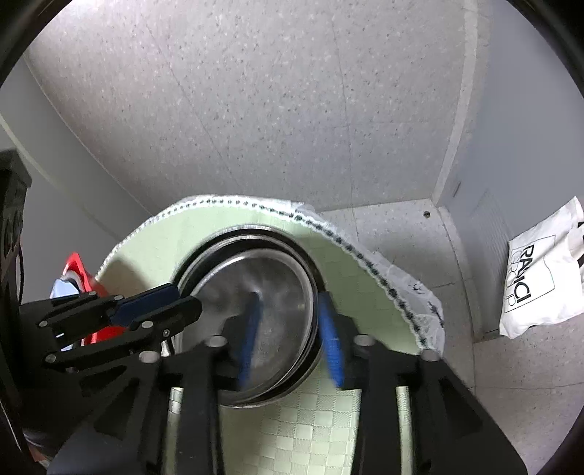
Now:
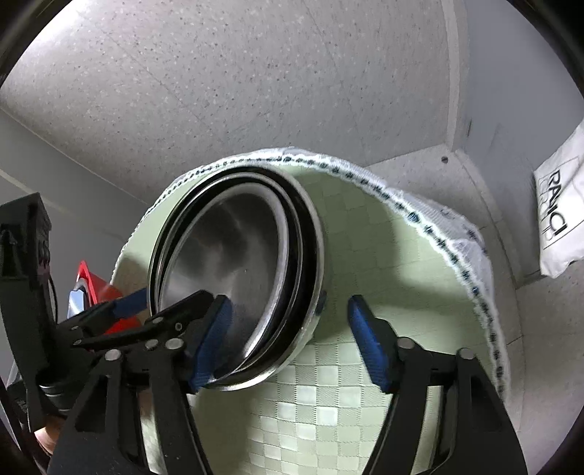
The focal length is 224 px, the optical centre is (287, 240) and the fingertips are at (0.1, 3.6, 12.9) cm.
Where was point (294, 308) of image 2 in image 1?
[305, 358]
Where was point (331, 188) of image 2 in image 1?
[333, 255]
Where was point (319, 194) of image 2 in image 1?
[321, 258]
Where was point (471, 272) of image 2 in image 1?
[427, 340]
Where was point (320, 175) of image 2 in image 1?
[325, 242]
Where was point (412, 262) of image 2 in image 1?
[385, 326]
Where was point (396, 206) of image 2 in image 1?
[381, 282]
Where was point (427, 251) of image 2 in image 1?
[398, 320]
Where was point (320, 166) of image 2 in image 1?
[326, 233]
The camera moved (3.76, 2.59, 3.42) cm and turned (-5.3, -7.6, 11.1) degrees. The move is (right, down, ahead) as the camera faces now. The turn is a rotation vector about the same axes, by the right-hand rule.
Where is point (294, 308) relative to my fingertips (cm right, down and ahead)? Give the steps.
In image 1: (305, 358)
Lens distortion: too large to triangulate
Estimated depth ≈ 10.8 cm
Right of the camera = (x − centre x) × depth ÷ focal length = (294 − 287) × 10.8 ÷ 224 = 0.3 cm
Down from the camera = (y − centre y) × depth ÷ focal length = (308 − 240) × 10.8 ÷ 224 = 3.3 cm
From the fingertips = (right, down, depth) − fingertips = (0.3, 3.3, 10.8) − (0.1, 3.6, 12.9) = (0.2, -0.3, -2.1) cm
If I closed now, would that point be between the fingertips? yes
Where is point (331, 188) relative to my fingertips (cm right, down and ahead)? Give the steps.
In image 1: (333, 255)
Lens distortion: small
With the camera's turn undone = (333, 255) rotated by (5.3, 7.6, -11.1) degrees = (365, 222)
Disparity in x = 365 − 331 = 34 px
Pixels from centre = 365 − 287 = 78 px
Depth = (focal length × move right − pixels from centre × move ahead) ÷ disparity = (224 × 3.76 − 78 × 3.42) ÷ 34 = (842.24 − 266.76) ÷ 34 = 575.48 ÷ 34 = 16.9 cm
Right of the camera ≈ 3.5 cm
Down from the camera ≈ -4.0 cm
From the fingertips = (right, down, depth) − fingertips = (3.5, -4.0, 16.9) − (0.1, 3.6, 12.9) = (3.4, -7.6, 4.0) cm
If I closed now, would that point be between the fingertips? no
